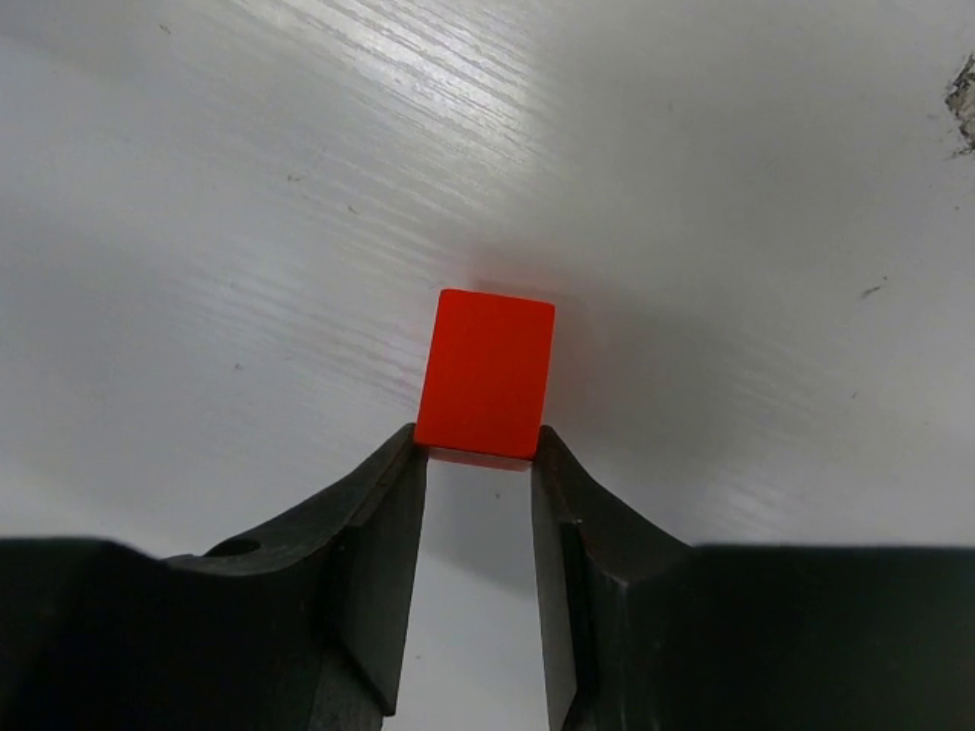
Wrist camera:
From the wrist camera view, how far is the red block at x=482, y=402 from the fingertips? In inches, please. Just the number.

0.9

